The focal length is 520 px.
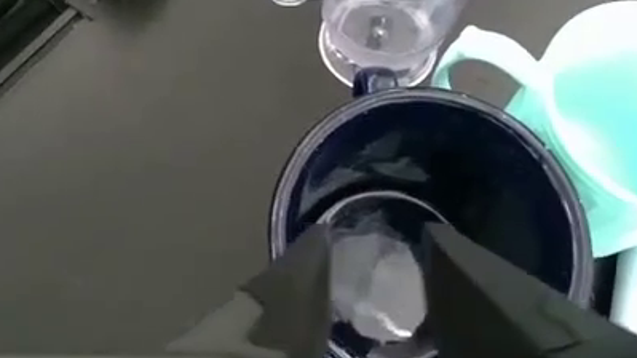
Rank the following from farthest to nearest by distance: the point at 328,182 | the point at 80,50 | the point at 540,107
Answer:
the point at 80,50, the point at 328,182, the point at 540,107

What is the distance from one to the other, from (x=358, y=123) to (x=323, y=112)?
95 mm

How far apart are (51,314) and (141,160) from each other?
8.0 cm

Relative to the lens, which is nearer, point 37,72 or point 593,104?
point 593,104

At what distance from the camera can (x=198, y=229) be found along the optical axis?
0.249m

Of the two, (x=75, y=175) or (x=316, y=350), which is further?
(x=75, y=175)

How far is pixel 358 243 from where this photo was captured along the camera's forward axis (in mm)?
247

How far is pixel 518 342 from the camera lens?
0.205 feet

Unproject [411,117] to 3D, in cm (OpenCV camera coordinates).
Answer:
(3.4, -2.2, 18.6)

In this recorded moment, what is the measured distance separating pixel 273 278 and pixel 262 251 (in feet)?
0.561

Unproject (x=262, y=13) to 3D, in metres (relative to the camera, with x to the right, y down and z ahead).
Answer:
(-0.032, -0.096, 0.294)

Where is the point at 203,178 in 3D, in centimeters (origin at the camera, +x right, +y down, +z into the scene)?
(-5.7, -0.1, 25.8)

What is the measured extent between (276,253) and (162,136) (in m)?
0.138

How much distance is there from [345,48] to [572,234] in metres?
0.141

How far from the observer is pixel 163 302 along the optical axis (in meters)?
0.236

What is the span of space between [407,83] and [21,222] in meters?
0.205

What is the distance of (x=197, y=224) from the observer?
0.249m

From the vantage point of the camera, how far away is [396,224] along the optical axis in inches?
9.72

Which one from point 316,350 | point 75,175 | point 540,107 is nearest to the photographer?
point 316,350

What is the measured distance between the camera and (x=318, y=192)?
0.677ft

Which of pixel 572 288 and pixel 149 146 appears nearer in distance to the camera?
pixel 572 288

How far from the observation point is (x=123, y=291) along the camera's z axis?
0.237 m

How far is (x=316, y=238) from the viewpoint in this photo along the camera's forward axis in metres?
0.094
